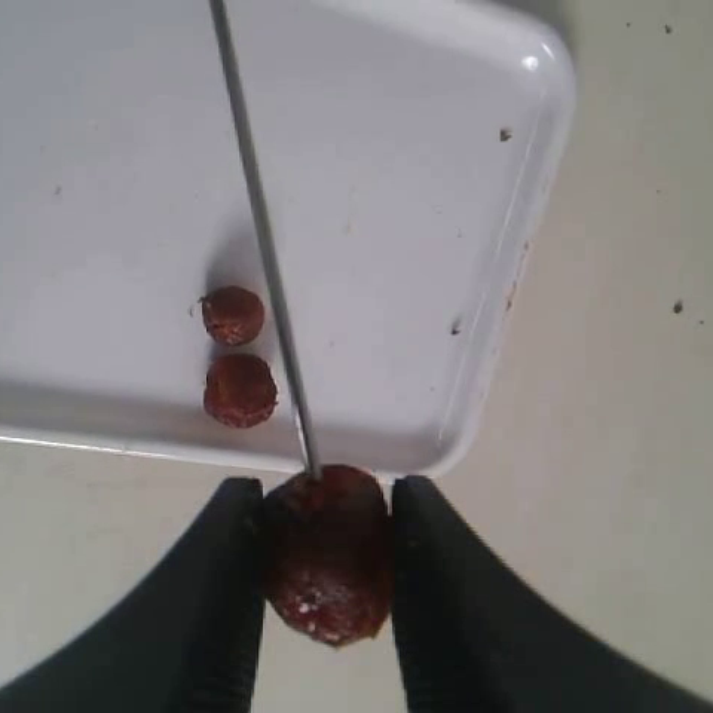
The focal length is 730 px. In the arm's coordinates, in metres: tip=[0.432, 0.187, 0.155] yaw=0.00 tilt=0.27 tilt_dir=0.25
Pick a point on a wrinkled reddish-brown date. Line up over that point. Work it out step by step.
Wrinkled reddish-brown date: pixel (327, 554)
Spot straight below the gripper: (330, 533)
Offset right in the image ~ -0.003 m
Offset up in the image ~ 0.002 m
Image right, in the arm's axes = (cos(yaw), sin(yaw)) = (cos(0.00), sin(0.00)) = (1.000, 0.000)
Image up, in the arm's axes = (-sin(yaw), cos(yaw)) = (0.000, 1.000)
Move = offset right * image right + offset up * image up = -0.003 * (1.000, 0.000) + 0.002 * (0.000, 1.000) = (-0.003, 0.002) m
New position = tip + move = (0.432, 0.187) + (-0.003, 0.002) = (0.429, 0.189) m
Distance to move = sqrt((-0.003)**2 + 0.002**2) = 0.004 m
Lined up already (within 0.02 m)? 0.004 < 0.02, so yes
